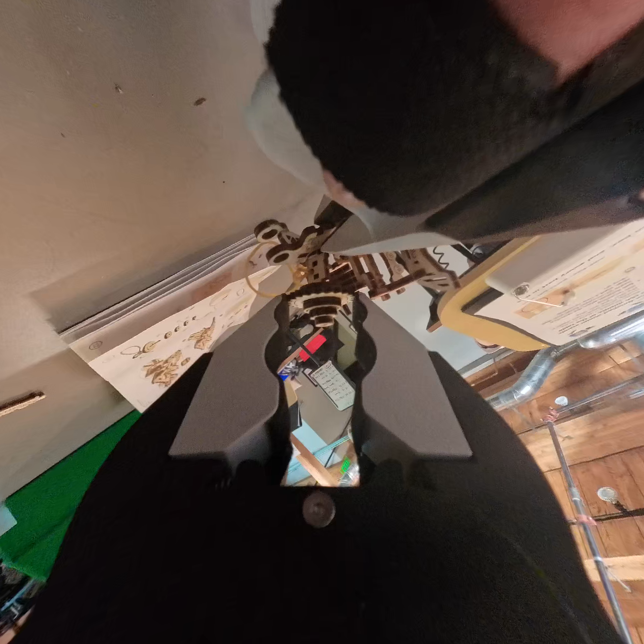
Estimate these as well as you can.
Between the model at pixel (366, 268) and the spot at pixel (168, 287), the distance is 13.2 cm.
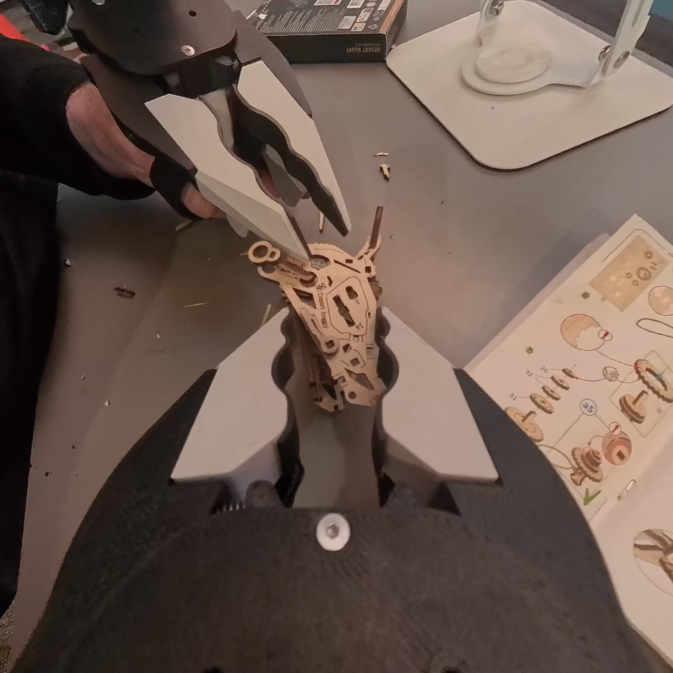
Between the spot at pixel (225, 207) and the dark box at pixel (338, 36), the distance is 30.8 cm.
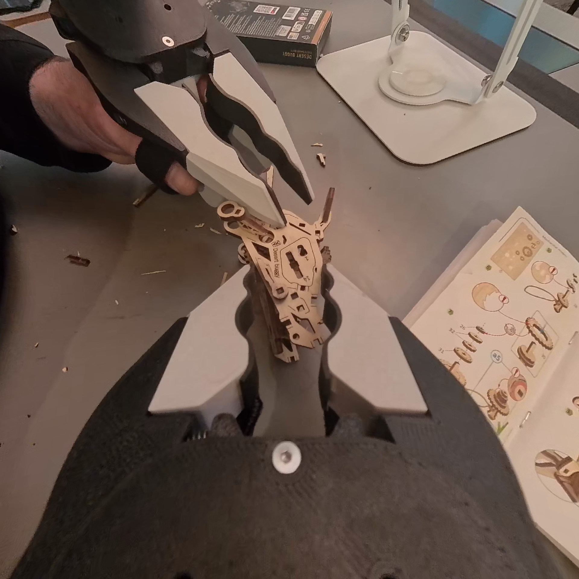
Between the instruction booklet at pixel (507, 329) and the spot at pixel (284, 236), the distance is 15.5 cm.
